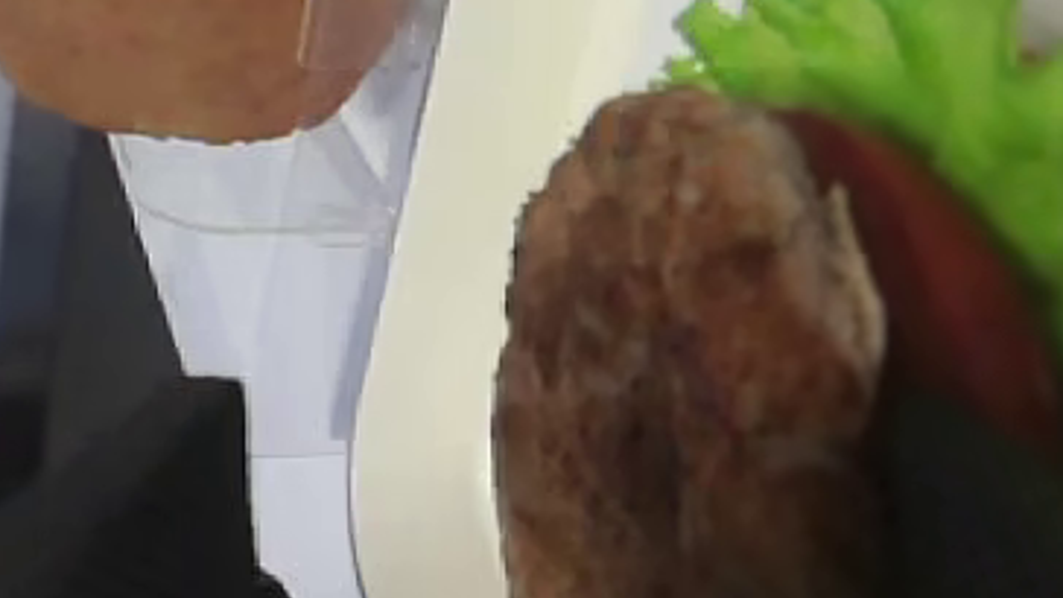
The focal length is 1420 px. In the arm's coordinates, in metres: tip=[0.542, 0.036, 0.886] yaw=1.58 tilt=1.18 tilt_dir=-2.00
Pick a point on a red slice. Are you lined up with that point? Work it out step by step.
Red slice: pixel (944, 310)
Spot straight below the gripper: (704, 445)
Error right in the image ~ 0.012 m
Error up in the image ~ 0.012 m
Image right, in the arm's axes = (cos(yaw), sin(yaw)) = (cos(1.58), sin(1.58)) = (-0.009, 1.000)
Image up, in the arm's axes = (-sin(yaw), cos(yaw)) = (-1.000, -0.009)
Move = error right * image right + error up * image up = 0.012 * (-0.009, 1.000) + 0.012 * (-1.000, -0.009) = (-0.012, 0.012) m
Goal = tip + move = (0.542, 0.036) + (-0.012, 0.012) = (0.530, 0.048) m
Length of the move = sqrt((-0.012)**2 + 0.012**2) = 0.017 m
Lined up (within 0.02 m)? 0.017 < 0.02, so yes
